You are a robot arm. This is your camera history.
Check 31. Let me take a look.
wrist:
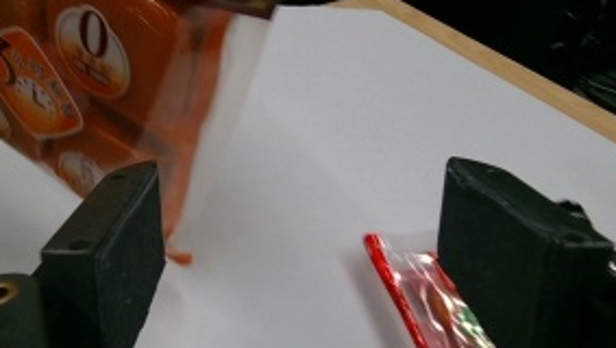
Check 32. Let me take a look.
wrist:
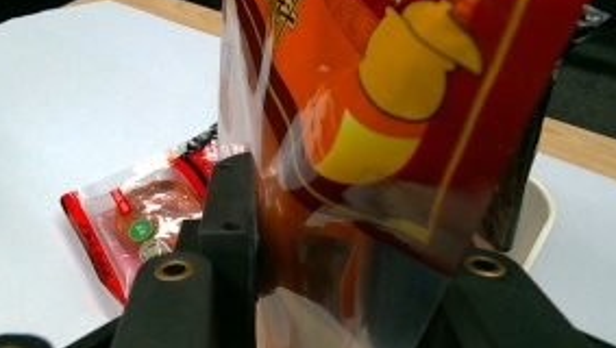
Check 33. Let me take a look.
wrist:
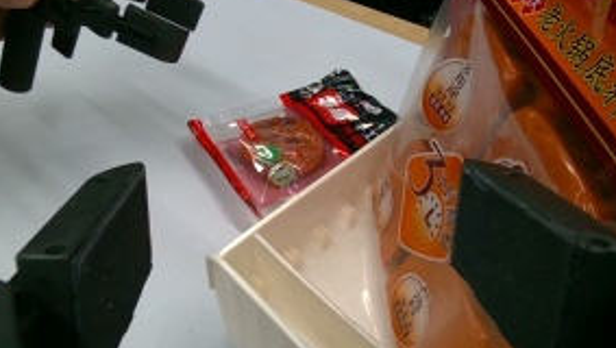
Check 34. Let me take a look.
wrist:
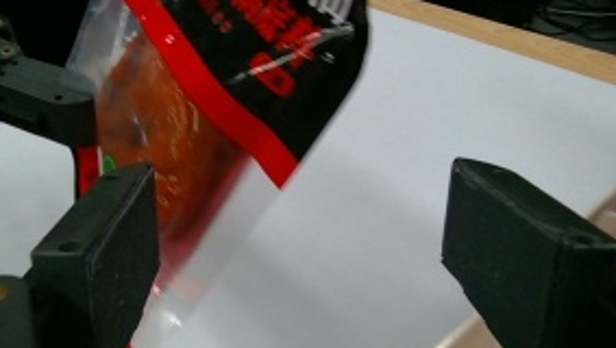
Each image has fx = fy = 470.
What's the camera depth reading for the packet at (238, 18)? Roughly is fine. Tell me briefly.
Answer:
About 0.12 m.
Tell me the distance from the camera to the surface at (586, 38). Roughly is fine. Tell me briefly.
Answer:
That's 1.66 m.
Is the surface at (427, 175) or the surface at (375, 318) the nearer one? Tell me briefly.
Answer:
The surface at (375, 318) is in front.
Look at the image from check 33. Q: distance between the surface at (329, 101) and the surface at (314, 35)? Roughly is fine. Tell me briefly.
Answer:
The distance is about 0.14 m.
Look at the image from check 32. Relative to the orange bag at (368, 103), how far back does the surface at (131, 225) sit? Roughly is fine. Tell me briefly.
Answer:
Close to 0.26 m.
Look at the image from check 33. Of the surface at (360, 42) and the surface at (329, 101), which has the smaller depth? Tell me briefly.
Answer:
The surface at (329, 101) is closer.
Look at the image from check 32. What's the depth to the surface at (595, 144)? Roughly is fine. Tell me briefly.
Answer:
Roughly 0.42 m from the viewpoint.
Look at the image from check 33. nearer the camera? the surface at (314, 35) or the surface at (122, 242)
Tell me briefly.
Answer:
It looks like the surface at (122, 242) is nearer.
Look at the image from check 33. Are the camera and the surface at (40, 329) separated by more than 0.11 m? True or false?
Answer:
False
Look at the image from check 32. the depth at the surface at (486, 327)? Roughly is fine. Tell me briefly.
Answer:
Close to 0.06 m.
